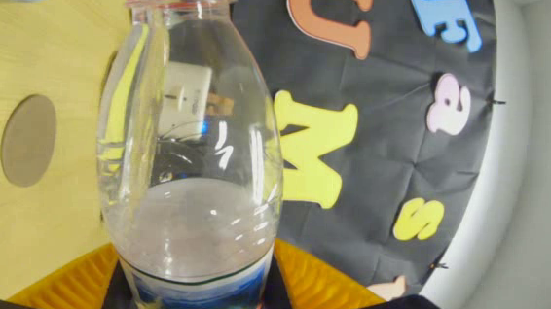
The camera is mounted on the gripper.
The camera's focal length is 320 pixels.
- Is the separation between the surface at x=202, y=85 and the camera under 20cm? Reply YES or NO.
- YES
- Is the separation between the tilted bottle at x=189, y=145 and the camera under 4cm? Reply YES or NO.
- NO
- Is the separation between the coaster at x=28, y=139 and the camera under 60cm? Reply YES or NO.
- YES
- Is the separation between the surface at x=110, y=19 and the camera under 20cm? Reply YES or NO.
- NO
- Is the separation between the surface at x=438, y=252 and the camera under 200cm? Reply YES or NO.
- YES
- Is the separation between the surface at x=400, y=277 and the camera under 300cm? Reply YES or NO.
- YES
